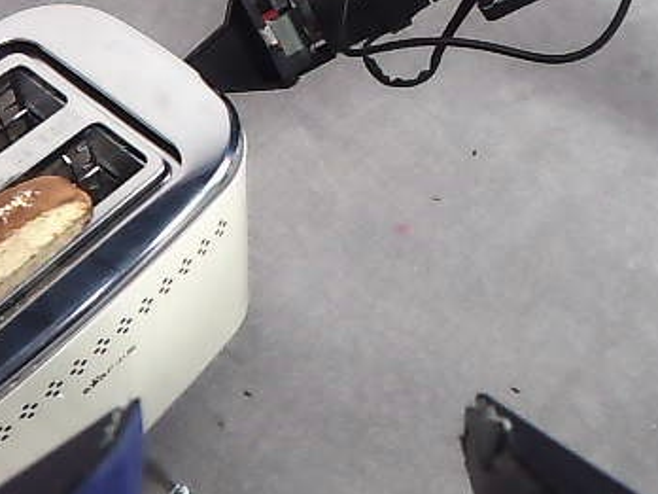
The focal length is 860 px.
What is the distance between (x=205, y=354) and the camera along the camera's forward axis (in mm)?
499

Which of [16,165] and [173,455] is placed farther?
[173,455]

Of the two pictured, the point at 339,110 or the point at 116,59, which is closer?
the point at 116,59

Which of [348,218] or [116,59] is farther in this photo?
[348,218]

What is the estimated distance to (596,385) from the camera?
543mm

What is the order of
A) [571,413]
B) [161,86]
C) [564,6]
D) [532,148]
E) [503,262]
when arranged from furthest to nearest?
[564,6]
[532,148]
[503,262]
[571,413]
[161,86]

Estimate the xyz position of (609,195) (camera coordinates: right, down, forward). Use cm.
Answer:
(20.1, -3.7, 62.3)

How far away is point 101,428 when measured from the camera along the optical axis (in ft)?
0.39

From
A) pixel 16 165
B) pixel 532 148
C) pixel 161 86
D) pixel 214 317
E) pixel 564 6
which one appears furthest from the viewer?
pixel 564 6

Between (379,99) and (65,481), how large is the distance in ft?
1.92

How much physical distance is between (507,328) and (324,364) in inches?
4.83

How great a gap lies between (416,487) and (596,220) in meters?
0.24

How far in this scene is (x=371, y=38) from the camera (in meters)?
0.52

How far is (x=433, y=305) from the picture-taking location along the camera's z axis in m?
0.57

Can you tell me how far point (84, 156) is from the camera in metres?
0.41

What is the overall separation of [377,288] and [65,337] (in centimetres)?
26.3

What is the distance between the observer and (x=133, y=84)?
417 mm

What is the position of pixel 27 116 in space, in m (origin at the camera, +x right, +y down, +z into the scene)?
(-0.154, -0.067, 0.435)

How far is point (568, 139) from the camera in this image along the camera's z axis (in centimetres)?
65.1

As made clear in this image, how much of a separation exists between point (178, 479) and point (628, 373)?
0.941ft

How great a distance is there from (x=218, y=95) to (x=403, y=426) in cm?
23.2

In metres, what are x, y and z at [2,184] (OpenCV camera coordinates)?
(-0.145, -0.028, 0.380)

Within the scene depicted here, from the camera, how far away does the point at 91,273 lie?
0.36 meters
